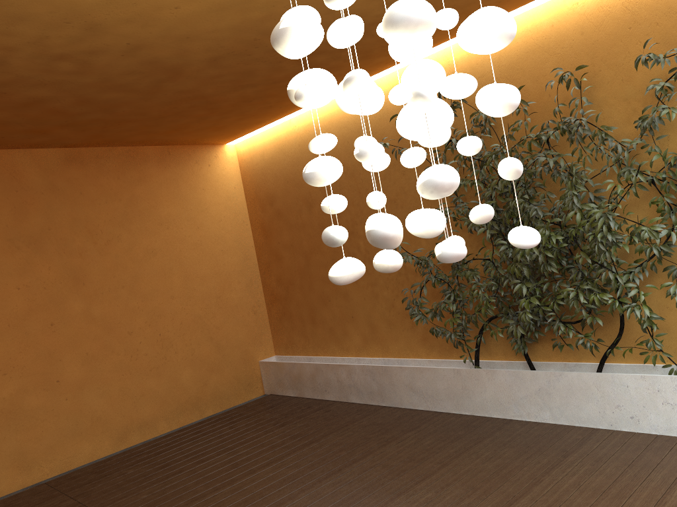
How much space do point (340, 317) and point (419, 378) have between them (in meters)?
1.28

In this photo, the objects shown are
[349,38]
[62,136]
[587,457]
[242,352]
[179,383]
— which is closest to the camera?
[349,38]

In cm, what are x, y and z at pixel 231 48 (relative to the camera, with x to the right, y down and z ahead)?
(-71, -136, 388)

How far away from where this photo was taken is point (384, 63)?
4884mm

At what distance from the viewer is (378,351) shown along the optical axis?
582 centimetres

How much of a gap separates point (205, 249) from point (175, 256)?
1.23 feet

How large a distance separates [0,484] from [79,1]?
4.19 metres

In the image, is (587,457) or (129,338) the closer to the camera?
(587,457)

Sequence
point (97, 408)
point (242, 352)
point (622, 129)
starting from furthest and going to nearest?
point (242, 352) > point (97, 408) > point (622, 129)

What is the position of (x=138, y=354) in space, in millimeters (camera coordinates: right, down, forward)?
(-2031, 1024, 5955)

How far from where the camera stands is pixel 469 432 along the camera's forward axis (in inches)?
175

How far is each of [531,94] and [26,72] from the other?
3420 mm

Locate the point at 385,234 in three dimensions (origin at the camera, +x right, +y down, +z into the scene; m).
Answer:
(0.11, -0.05, 1.44)

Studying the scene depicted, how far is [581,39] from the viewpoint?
13.1 ft

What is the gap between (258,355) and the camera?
22.8 feet

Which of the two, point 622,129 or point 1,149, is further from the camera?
point 1,149

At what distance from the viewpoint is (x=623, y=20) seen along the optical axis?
3.78 meters

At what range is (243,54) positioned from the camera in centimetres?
404

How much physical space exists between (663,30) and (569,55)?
0.60 meters

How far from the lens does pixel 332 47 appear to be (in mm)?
4242

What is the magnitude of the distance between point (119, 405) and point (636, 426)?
14.9 ft

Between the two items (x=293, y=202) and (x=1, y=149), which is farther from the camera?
(x=293, y=202)

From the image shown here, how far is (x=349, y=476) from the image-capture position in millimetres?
4027
